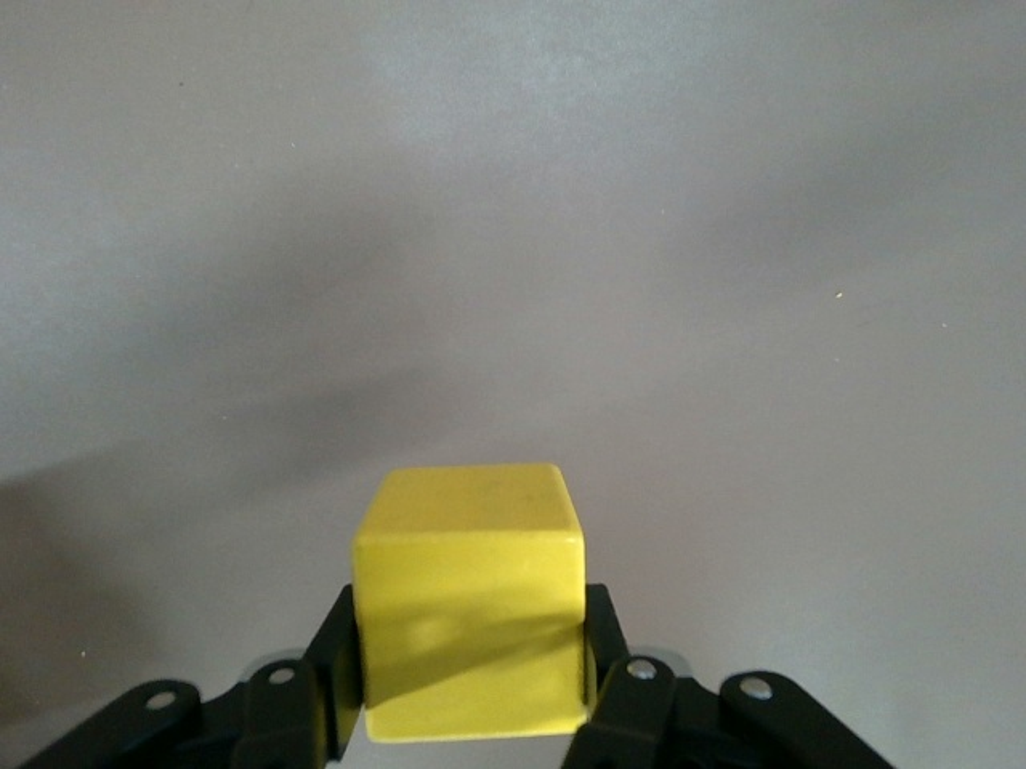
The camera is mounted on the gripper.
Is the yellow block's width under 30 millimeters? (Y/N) N
